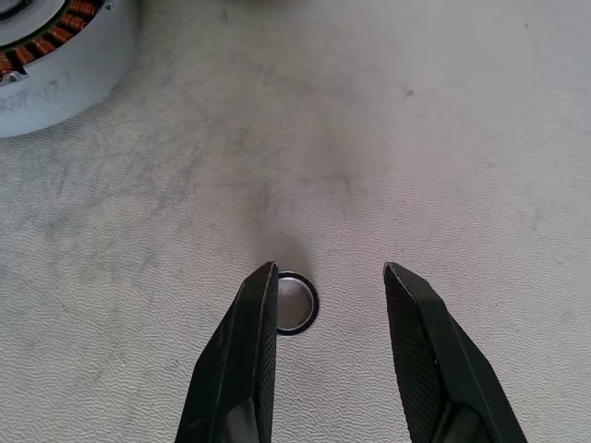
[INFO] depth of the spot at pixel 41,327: 121 millimeters
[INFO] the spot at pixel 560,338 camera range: 142 millimeters
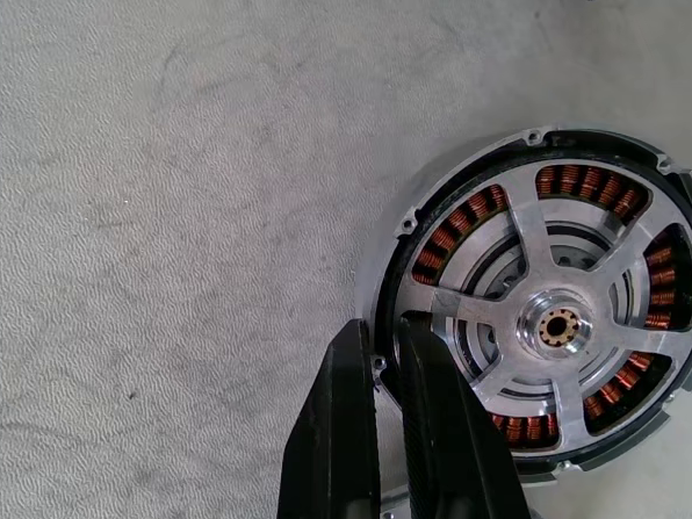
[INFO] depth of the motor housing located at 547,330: 100 millimeters
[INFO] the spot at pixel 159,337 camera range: 117 millimeters
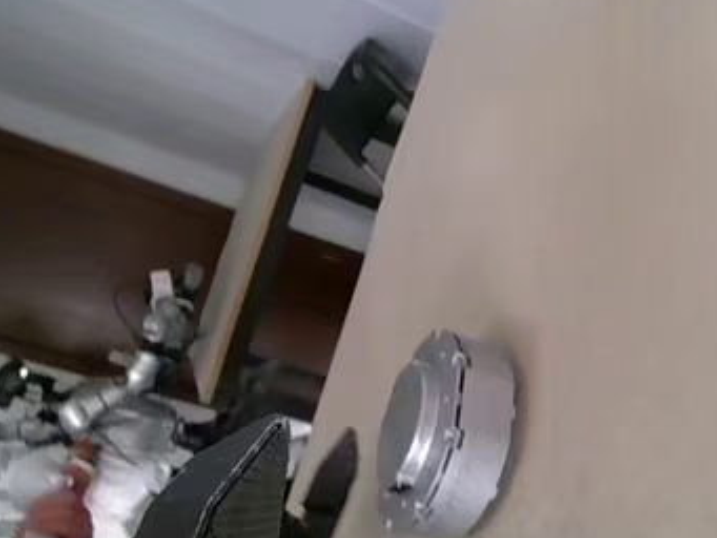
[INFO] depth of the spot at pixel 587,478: 304 millimeters
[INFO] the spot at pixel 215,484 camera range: 86 millimeters
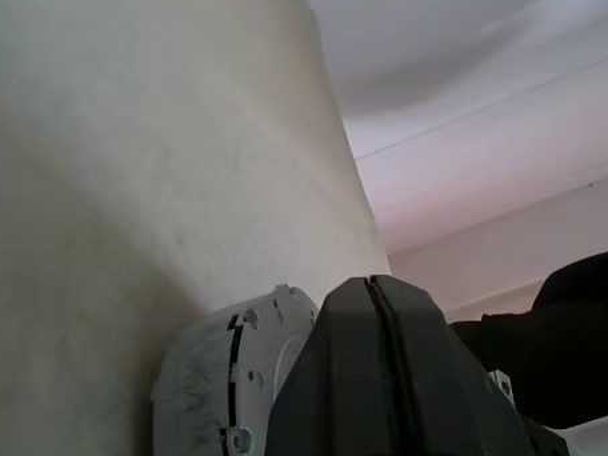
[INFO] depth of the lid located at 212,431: 119 millimeters
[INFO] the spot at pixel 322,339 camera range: 71 millimeters
